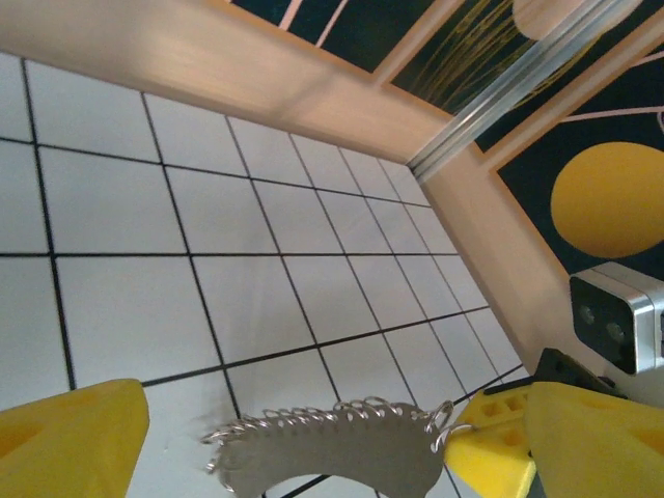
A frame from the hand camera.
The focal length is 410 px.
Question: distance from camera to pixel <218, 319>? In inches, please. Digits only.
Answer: 13.0

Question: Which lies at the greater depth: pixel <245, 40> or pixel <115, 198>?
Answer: pixel <245, 40>

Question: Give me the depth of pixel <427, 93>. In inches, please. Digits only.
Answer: 26.3

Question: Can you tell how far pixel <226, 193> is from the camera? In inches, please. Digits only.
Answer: 16.5

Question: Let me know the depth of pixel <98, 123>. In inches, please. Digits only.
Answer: 14.2

